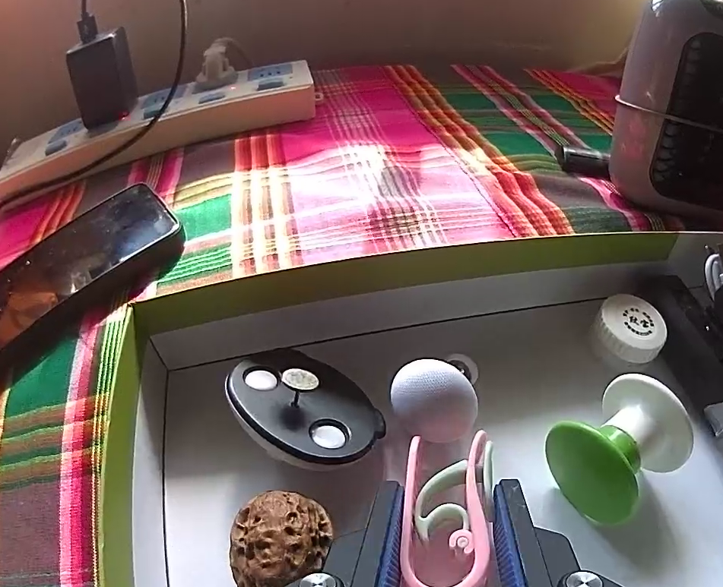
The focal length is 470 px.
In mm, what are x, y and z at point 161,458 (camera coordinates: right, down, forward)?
(-66, 49, 134)

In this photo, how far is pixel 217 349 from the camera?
0.15 m

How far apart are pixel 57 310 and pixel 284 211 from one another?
0.386ft

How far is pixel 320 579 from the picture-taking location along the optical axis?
0.243 ft

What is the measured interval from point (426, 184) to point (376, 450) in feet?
0.50

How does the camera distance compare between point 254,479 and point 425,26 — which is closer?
point 254,479

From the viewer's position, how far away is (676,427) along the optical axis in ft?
0.34

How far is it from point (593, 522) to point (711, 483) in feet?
0.17

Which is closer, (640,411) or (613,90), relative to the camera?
(640,411)

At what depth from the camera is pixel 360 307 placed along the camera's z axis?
0.15 meters

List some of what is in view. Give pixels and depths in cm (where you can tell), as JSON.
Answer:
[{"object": "plaid cloth", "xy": [372, 164], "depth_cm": 25.7}, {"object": "white cap", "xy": [630, 331], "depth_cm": 13.9}, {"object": "walnut", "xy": [280, 544], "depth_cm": 9.2}, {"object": "white ball", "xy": [434, 392], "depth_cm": 12.2}, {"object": "shallow white tray", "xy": [144, 437], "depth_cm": 12.5}, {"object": "phone", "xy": [45, 293]}]

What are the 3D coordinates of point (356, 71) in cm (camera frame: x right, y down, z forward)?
(-1.2, -20.1, 39.0)

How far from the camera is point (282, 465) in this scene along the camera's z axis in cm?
13.2

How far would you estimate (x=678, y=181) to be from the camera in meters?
0.20

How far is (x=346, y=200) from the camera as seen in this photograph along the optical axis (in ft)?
0.76

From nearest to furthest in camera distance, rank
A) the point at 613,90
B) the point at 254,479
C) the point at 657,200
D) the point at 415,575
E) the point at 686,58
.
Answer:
the point at 415,575 → the point at 254,479 → the point at 686,58 → the point at 657,200 → the point at 613,90

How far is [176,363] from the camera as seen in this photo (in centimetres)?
15.6
